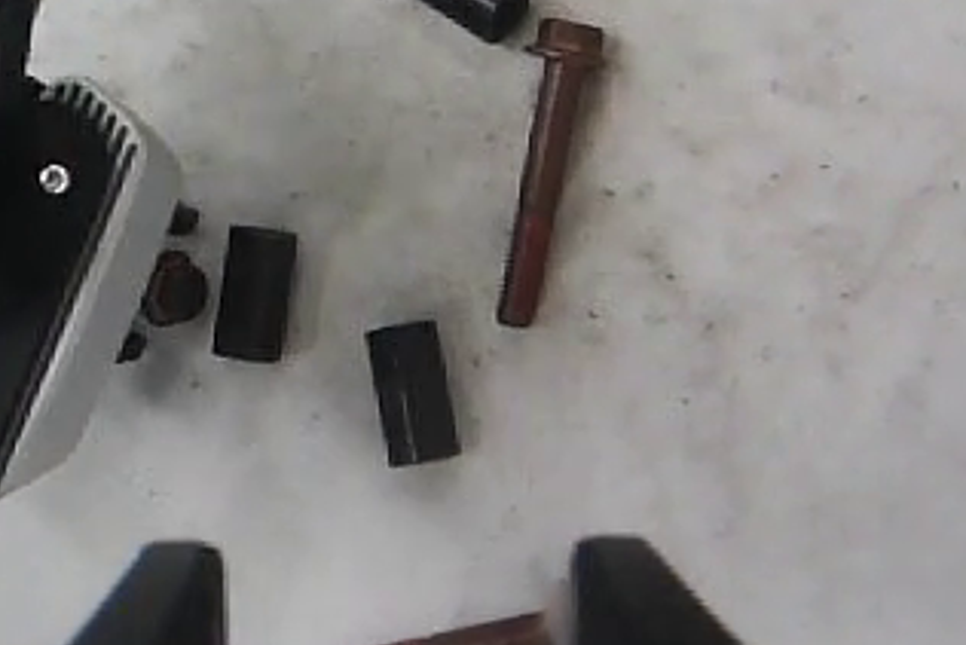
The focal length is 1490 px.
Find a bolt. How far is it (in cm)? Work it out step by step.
Pixel: (570, 44)
Endpoints: (536, 313), (570, 22)
Apparent size = sqrt((570 - 536)^2 + (313 - 22)^2) = 293 px
Real size ≈ 7.0 cm
Depth = focal length * real size / apparent size = 1490 * 7.0 / 293 = 35.6 cm
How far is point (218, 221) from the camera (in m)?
0.397
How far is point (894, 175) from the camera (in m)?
0.330
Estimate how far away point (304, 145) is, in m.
0.387
